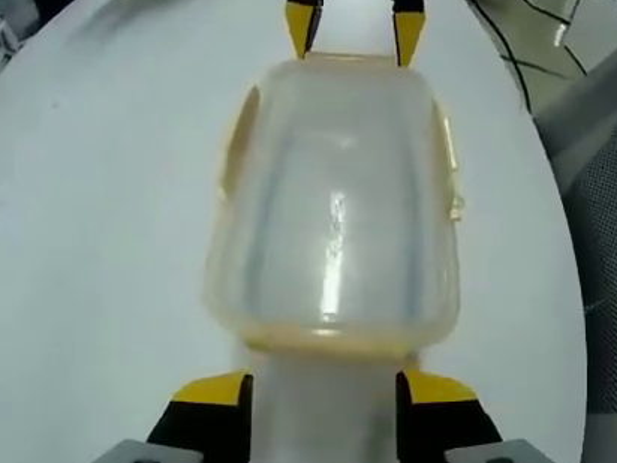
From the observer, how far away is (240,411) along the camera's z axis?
0.266 ft

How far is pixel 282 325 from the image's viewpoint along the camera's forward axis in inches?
7.34

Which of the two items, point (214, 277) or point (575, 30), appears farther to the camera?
point (575, 30)

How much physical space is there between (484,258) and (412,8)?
0.181 m

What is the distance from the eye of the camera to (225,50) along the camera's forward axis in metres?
0.329

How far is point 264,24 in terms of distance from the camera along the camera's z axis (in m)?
0.353

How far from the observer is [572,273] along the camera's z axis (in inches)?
7.29

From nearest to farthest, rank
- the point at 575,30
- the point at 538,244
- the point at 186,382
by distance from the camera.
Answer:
the point at 186,382, the point at 538,244, the point at 575,30

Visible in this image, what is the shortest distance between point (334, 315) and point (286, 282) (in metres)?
0.036

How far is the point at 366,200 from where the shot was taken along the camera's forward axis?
0.221m

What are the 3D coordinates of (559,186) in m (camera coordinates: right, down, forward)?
(0.255, -0.045, 0.247)

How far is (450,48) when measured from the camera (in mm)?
317

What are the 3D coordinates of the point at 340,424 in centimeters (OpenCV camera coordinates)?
(1.6, 11.2, 16.0)

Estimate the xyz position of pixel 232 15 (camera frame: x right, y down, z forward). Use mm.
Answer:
(-118, -311, 375)

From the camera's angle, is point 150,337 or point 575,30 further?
point 575,30

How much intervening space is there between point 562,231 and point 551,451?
178mm

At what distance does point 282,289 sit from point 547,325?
0.188 metres

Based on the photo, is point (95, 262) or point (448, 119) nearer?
point (95, 262)

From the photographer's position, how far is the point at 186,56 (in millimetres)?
332

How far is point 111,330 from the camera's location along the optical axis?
19.1 cm

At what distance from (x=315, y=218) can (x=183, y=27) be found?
1.272 ft

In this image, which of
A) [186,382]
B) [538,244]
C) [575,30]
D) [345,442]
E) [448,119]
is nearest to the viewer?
[345,442]

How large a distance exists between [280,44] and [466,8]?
33.9cm
